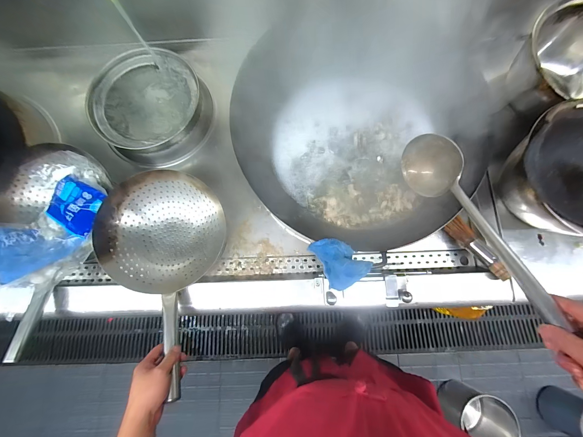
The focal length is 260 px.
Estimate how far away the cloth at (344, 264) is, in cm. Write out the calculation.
Edges: (323, 238), (351, 286)
True size ≈ 10.3 cm
Apparent size = √((351 - 323)² + (286 - 238)²) = 56 px
Distance from the camera = focal length · true size / apparent size = 260 · 10.3 / 56 = 47.8 cm
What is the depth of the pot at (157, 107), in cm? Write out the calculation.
Edges: (84, 107), (214, 107)
True size ≈ 37.8 cm
Apparent size = 214 - 84 = 130 px
Distance from the camera = focal length · true size / apparent size = 260 · 37.8 / 130 = 75.6 cm
